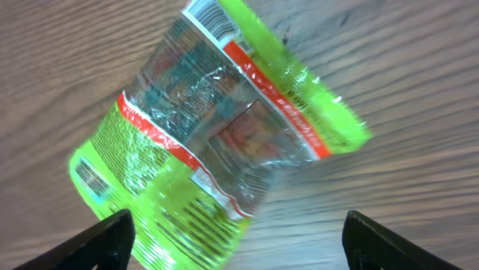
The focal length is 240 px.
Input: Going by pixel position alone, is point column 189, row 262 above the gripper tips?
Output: no
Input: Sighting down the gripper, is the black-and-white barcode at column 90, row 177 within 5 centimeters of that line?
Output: no
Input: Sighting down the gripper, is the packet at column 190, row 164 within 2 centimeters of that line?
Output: no
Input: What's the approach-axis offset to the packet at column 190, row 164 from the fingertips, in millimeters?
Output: 74 millimeters
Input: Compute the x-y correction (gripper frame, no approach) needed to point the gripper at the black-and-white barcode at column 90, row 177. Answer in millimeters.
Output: 107 millimeters to the left and 31 millimeters down
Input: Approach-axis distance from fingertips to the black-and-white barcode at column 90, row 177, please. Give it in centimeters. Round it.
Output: 7 centimeters
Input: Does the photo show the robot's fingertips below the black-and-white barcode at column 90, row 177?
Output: yes
